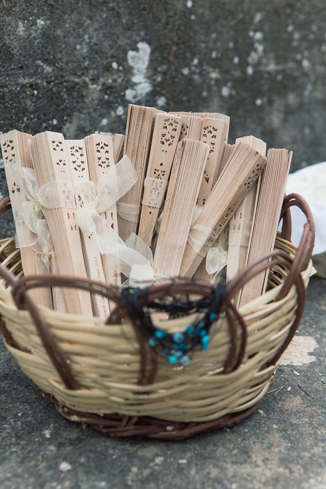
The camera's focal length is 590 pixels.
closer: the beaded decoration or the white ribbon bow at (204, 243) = The beaded decoration
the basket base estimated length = 22.4 cm
